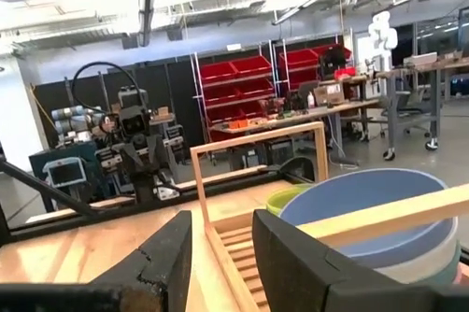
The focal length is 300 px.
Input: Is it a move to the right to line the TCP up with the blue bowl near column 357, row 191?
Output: yes
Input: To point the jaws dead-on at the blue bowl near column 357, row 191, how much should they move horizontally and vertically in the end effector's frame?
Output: right 17.2 cm, down 8.2 cm
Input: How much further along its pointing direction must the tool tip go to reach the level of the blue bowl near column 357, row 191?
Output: 20.8 cm
